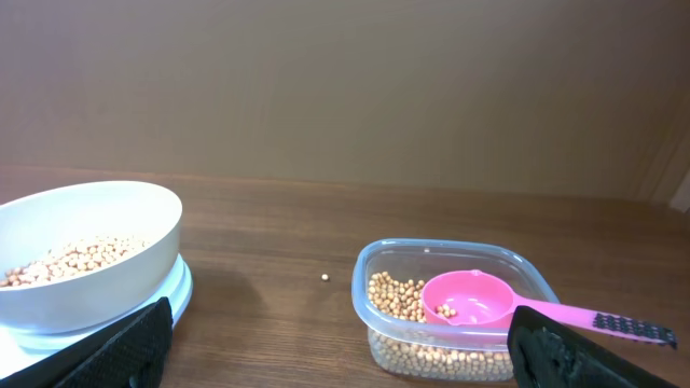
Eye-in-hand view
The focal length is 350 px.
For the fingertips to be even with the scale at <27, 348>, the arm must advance 117 mm.
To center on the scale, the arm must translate left.
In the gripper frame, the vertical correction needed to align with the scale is 145 mm down.
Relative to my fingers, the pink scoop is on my right.
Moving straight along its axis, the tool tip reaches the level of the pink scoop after 176 mm.
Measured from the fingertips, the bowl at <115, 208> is 356 mm away.
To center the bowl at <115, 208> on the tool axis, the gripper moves 237 mm left and 93 mm down.
